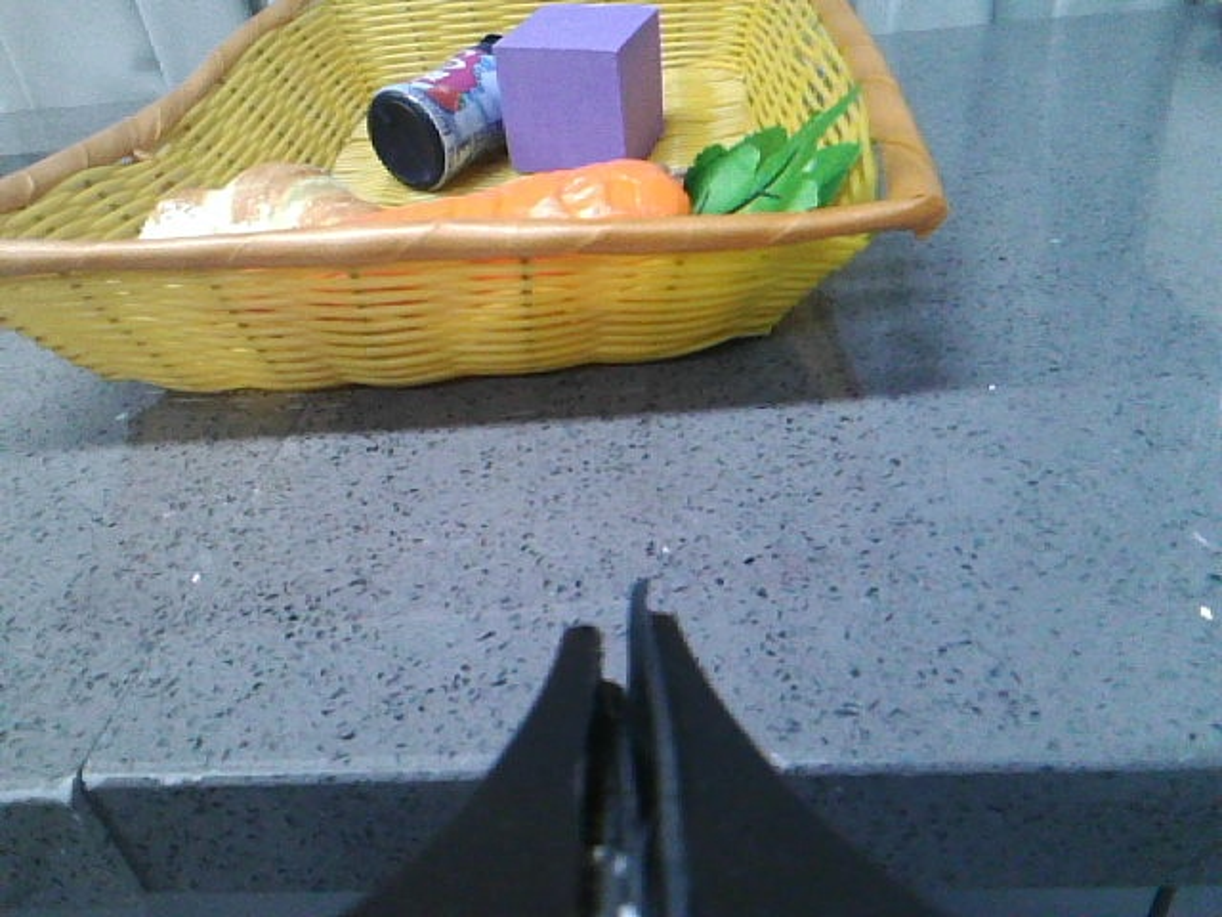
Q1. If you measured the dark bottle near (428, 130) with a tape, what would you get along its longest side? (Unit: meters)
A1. 0.065 m

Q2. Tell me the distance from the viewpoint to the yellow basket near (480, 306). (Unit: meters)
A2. 0.261 m

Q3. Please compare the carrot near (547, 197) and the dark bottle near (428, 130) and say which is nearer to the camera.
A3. the carrot

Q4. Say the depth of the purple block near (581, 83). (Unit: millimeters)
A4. 414 mm

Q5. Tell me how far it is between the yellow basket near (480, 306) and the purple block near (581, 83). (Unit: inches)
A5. 7.7 in

